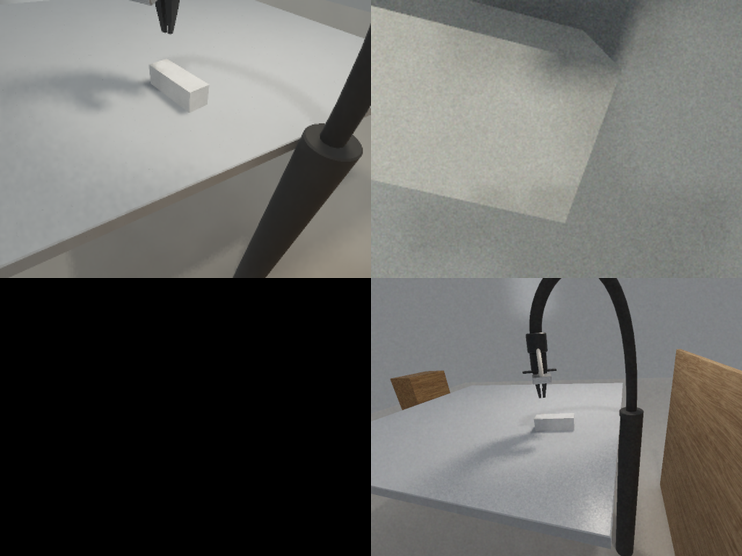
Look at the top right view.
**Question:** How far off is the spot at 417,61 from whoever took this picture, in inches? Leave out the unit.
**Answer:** 5.3

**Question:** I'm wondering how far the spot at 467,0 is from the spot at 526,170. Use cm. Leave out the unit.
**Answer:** 6.2

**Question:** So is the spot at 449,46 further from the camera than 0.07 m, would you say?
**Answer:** yep

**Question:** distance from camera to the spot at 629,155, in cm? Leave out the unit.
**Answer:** 21.0

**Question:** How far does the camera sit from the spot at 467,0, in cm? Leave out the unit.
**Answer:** 17.4

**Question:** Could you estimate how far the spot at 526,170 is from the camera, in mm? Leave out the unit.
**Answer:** 153

